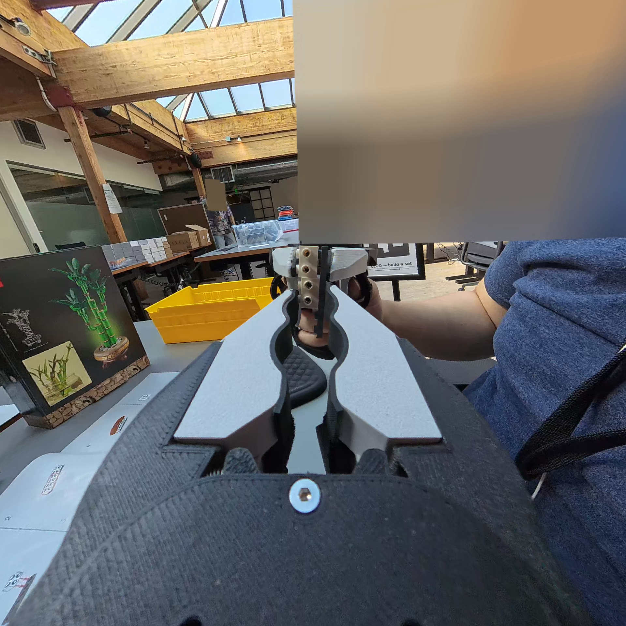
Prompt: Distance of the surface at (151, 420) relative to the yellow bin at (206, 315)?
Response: 60.5 cm

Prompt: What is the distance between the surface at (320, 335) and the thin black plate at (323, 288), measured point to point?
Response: 2.9 cm

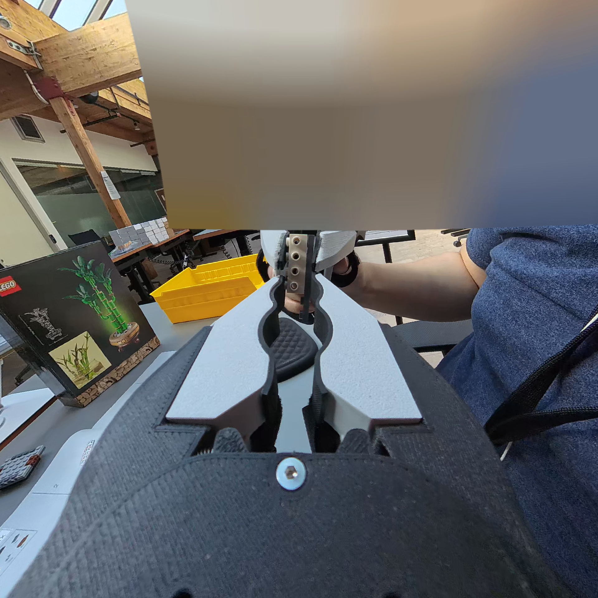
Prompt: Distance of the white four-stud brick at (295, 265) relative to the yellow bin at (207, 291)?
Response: 56.0 cm

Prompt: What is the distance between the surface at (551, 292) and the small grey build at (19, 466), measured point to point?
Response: 63.2 cm

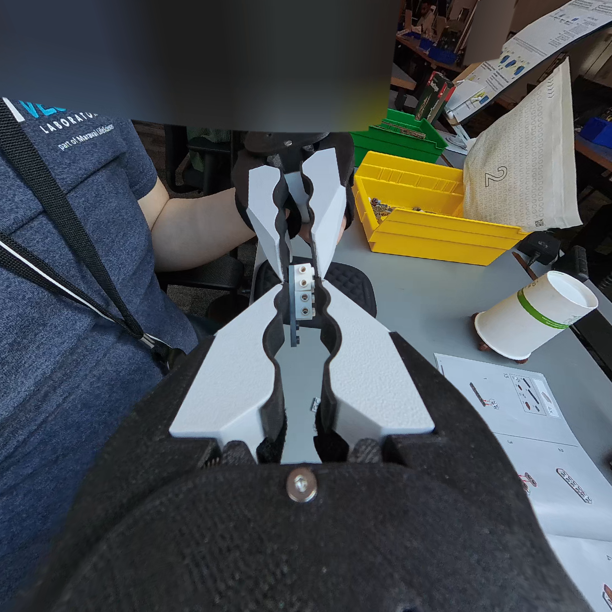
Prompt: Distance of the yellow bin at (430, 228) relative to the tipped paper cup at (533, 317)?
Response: 20.3 cm

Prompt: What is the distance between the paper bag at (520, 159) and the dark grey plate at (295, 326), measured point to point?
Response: 56.8 cm

